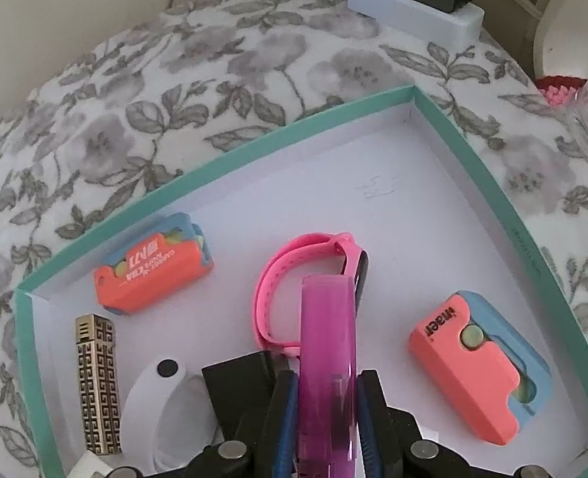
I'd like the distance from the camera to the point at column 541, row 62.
It's about 219mm away.

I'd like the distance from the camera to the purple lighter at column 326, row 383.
It's about 112mm away.

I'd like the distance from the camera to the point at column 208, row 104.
It's about 256mm away.

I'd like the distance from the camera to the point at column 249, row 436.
It's about 83mm away.

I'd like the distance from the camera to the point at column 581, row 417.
It's about 123mm away.

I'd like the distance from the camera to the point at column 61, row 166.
It's about 269mm away.

